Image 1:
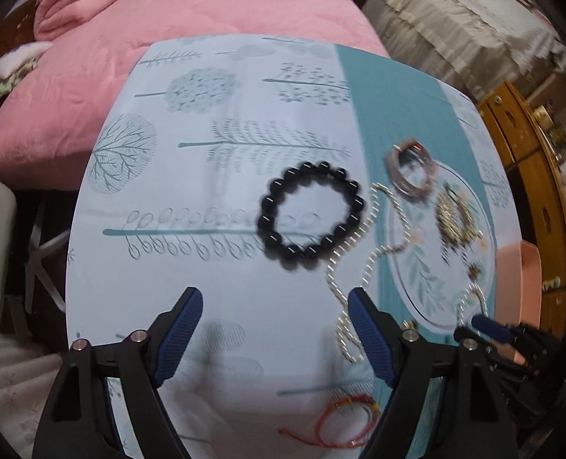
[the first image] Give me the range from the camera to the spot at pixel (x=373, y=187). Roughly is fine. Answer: 8 inches
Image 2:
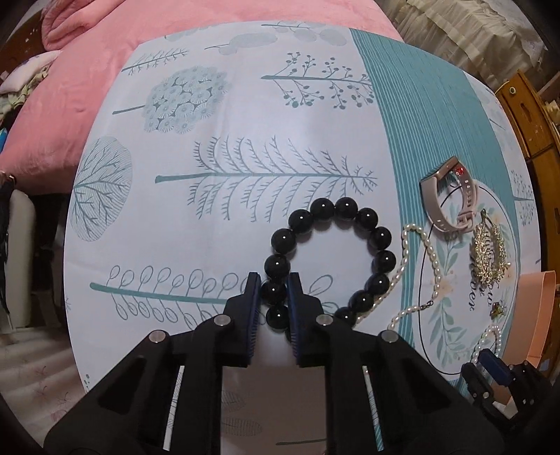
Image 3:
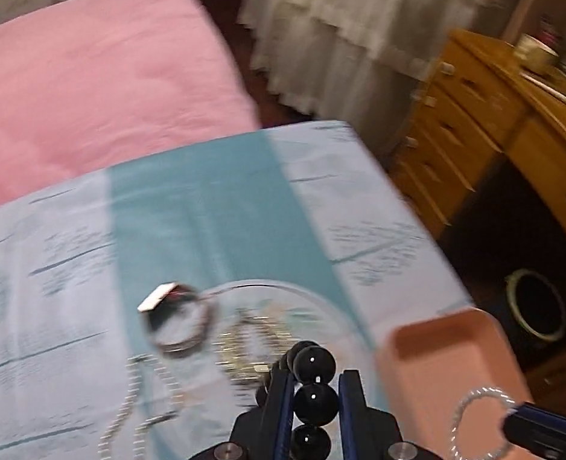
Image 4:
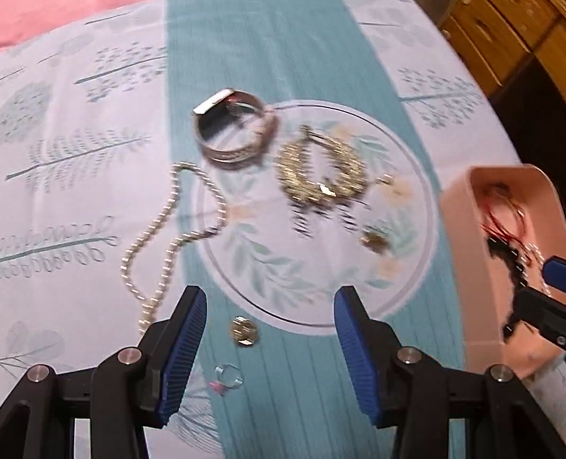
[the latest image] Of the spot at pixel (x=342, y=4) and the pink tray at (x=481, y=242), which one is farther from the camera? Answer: the spot at pixel (x=342, y=4)
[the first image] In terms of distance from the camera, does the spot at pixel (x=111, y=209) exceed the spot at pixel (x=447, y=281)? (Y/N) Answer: N
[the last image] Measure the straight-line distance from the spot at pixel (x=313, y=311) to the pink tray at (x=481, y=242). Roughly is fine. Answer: 5 inches
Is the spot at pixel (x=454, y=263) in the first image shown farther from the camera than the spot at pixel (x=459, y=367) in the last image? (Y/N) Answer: N
